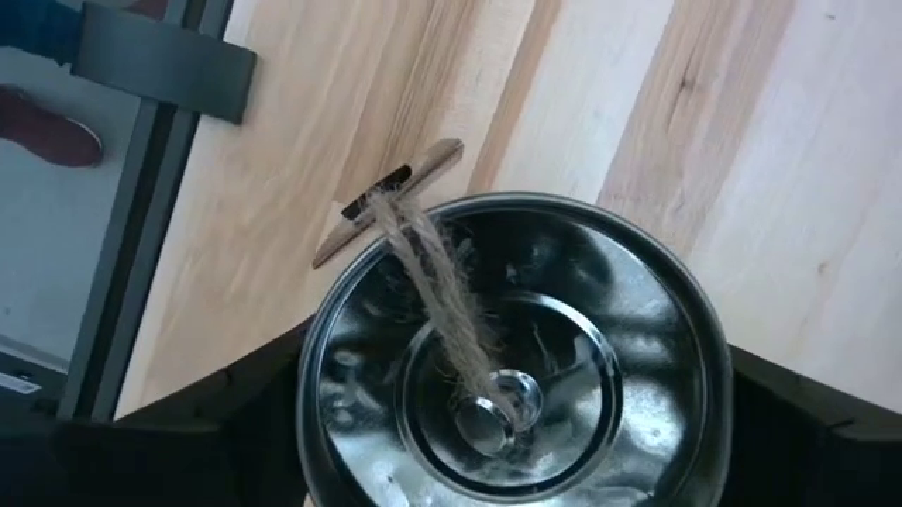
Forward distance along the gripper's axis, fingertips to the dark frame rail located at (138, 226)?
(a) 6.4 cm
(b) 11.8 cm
(a) 6.4 cm
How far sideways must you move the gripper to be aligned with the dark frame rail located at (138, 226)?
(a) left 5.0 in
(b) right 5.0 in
(a) left 5.0 in
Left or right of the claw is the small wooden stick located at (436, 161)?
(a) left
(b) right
(a) left
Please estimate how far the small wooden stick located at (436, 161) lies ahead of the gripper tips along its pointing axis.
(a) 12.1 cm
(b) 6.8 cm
(b) 6.8 cm
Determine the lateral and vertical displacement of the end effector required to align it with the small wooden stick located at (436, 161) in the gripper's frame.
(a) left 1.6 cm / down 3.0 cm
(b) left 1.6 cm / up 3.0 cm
(b) left 1.6 cm / up 3.0 cm
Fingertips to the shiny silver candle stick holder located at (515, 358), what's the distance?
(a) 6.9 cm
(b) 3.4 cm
(b) 3.4 cm
